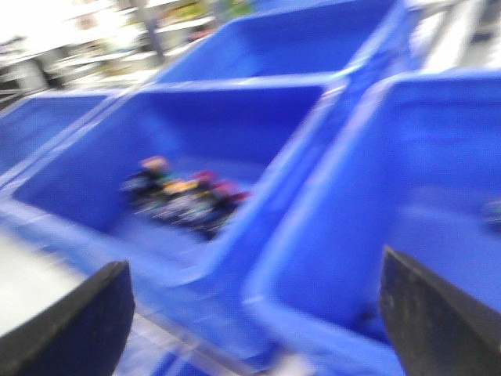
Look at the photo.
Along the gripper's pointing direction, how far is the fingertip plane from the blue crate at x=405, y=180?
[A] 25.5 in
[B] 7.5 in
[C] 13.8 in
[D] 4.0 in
C
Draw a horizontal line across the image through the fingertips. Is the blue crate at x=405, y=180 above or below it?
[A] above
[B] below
A
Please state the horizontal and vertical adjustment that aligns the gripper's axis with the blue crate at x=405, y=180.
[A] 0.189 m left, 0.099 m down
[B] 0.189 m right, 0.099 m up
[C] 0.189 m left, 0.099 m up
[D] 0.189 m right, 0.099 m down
D
